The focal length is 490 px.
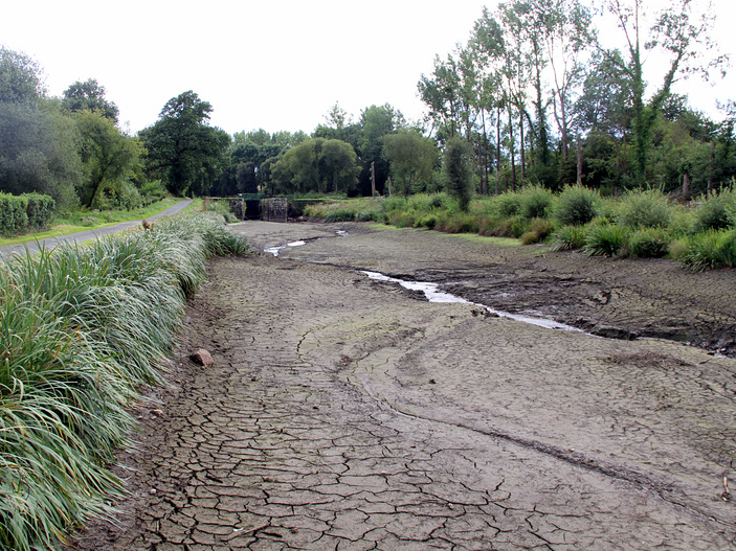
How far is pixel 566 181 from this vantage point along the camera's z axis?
40.4 meters

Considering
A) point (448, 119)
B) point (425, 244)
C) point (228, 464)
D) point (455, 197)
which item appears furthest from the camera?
point (448, 119)

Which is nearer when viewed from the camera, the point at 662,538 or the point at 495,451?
the point at 662,538

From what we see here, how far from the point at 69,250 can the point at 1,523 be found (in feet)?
13.6

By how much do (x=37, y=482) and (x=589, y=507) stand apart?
9.88 ft

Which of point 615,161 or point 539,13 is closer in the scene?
point 539,13

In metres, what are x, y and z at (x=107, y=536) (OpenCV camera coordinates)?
(-1.32, 1.32, 2.48)

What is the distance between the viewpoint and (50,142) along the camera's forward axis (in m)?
23.7

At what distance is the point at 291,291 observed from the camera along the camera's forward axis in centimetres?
1015

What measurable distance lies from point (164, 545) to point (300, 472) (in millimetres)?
1000

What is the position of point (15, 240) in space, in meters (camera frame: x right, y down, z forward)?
(-9.92, -0.97, 13.76)

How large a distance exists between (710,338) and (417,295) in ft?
16.4

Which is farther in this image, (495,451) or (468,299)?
(468,299)

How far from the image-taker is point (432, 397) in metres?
4.81

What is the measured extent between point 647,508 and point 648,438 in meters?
1.08

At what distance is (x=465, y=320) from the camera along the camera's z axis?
7.77m

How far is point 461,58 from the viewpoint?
1622 inches

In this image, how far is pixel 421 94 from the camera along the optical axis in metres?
48.8

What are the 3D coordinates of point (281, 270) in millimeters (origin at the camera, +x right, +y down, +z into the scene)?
(-2317, -139, 13121)

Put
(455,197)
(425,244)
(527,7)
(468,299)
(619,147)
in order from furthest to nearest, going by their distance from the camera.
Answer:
1. (619,147)
2. (527,7)
3. (455,197)
4. (425,244)
5. (468,299)

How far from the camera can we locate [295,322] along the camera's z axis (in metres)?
7.69

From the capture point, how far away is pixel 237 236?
1643 centimetres

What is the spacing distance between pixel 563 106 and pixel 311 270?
30.0 metres
